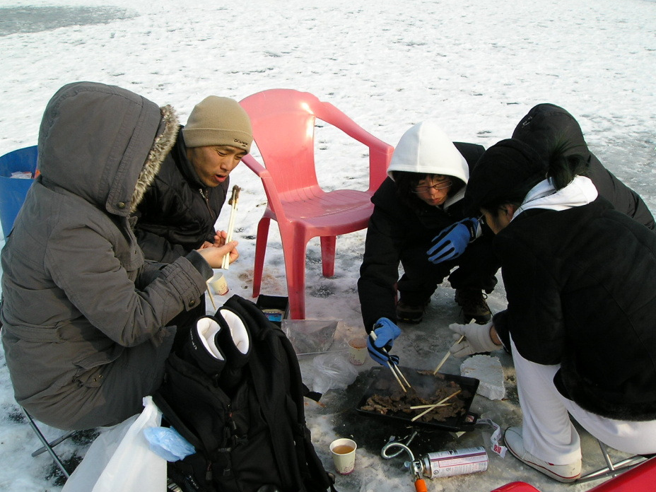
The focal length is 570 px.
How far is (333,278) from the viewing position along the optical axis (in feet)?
11.6

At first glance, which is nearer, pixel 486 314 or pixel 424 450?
pixel 424 450

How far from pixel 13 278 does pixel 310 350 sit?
1441mm

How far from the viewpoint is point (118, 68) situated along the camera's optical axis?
820 cm

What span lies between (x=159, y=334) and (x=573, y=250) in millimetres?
1496

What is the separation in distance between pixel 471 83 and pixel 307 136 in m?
4.54

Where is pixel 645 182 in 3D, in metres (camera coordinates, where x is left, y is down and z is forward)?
(-2.63, -0.53, 4.71)

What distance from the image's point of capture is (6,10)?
42.4ft

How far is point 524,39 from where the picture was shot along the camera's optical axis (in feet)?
31.7

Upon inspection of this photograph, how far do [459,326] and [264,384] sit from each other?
103 cm

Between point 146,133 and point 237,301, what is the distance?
0.62m

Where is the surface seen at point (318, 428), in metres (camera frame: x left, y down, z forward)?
(0.04, 0.77, 2.40)

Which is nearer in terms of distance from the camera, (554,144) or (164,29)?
(554,144)

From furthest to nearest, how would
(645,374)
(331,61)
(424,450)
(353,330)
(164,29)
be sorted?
(164,29), (331,61), (353,330), (424,450), (645,374)

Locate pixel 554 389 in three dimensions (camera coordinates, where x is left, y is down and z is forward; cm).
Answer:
(-80, 51, 200)

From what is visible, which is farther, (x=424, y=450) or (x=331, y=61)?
(x=331, y=61)

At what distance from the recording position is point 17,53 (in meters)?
9.15

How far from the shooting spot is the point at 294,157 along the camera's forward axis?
3.58m

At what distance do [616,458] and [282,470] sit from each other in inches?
53.8

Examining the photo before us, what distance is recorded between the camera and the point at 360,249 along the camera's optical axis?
3.85 m

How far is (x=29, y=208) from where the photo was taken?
5.79 feet

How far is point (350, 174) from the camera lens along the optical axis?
15.9 ft

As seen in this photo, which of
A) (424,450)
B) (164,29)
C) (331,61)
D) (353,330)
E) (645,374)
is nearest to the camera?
(645,374)
